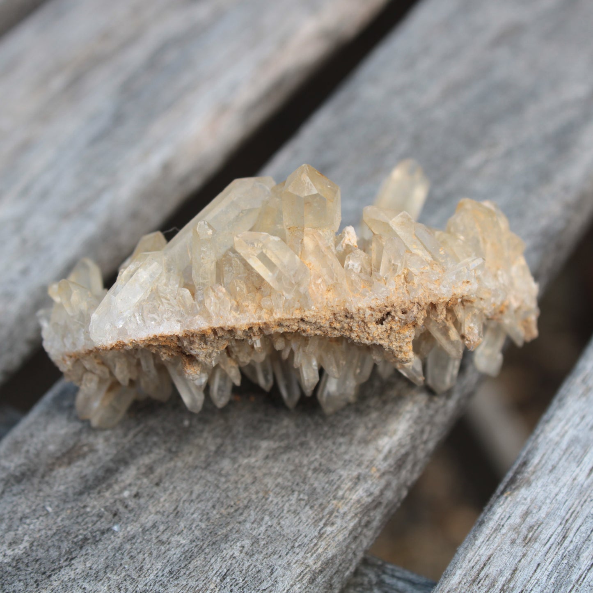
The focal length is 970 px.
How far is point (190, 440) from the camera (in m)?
0.209
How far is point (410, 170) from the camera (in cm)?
22.7
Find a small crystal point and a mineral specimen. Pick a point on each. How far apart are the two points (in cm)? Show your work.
Small crystal point: at (309, 204), depth ≈ 18.8 cm
Mineral specimen: at (292, 299), depth ≈ 18.5 cm
Offset across the image ≈ 1.9 cm
Depth offset = 18.8 − 18.5 = 0.3 cm
Total distance = √(offset across the image² + depth offset²) = √(1.9² + 0.3²) = 1.9 cm
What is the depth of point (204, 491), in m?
0.198
